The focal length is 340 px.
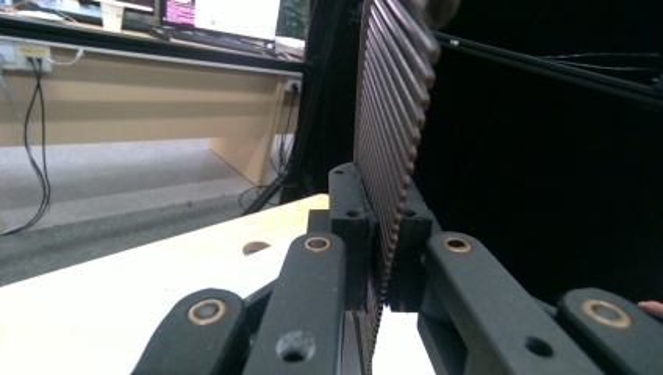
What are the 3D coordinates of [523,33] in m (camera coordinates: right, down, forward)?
(0.594, -0.478, 1.042)

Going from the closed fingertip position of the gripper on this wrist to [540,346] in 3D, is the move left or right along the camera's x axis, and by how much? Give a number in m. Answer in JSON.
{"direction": "right", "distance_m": 0.022}

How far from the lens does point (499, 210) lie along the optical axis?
1143 millimetres

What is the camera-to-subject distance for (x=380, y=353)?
37.4 cm

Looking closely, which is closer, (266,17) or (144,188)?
(144,188)

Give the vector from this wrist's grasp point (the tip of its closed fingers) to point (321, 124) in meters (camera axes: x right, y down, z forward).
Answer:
(-0.054, -0.286, 1.408)

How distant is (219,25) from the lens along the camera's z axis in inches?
68.19

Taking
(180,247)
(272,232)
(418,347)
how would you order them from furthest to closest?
(272,232) > (180,247) > (418,347)

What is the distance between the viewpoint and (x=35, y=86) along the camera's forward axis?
1.119 metres

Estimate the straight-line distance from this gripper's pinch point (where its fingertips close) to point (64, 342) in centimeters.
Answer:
33.3

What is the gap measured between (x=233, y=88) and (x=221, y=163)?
2.145ft

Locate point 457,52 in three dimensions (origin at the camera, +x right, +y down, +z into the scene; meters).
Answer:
(0.422, -0.454, 1.131)

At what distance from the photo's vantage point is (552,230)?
1.059m

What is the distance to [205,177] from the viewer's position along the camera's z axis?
1966mm

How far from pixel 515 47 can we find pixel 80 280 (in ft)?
4.025

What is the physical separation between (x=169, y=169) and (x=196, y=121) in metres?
0.499

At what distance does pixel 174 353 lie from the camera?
0.164ft

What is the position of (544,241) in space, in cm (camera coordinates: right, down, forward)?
(68.3, 17.2, 107.8)

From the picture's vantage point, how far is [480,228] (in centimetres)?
119.3

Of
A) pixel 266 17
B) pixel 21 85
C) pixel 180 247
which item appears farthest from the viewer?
pixel 266 17

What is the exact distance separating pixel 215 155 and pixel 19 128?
114.4cm

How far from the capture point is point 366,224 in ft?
0.284

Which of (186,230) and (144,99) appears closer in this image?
(144,99)

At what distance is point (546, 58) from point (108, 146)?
2210mm

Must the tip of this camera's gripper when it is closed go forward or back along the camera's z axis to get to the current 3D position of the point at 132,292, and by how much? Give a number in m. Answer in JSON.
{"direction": "forward", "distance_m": 0.267}

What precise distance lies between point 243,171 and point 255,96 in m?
0.531

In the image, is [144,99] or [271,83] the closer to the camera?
[144,99]
